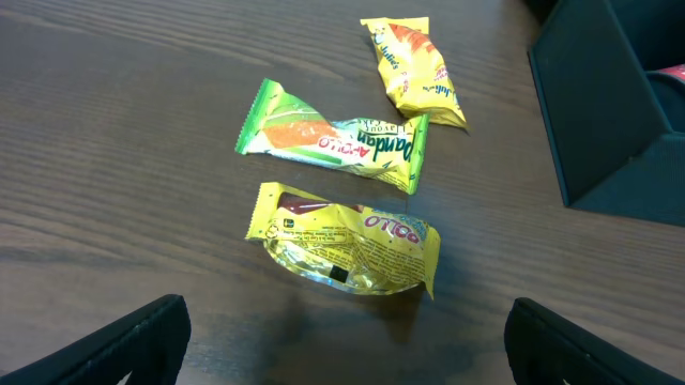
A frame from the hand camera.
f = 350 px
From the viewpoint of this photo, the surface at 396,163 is 22 centimetres away.
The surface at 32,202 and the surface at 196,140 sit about 10 centimetres from each other.
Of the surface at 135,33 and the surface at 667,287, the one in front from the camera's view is the surface at 667,287.
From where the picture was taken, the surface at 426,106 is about 25 centimetres away.
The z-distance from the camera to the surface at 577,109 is 25 centimetres.
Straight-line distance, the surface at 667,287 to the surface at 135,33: 44 centimetres.
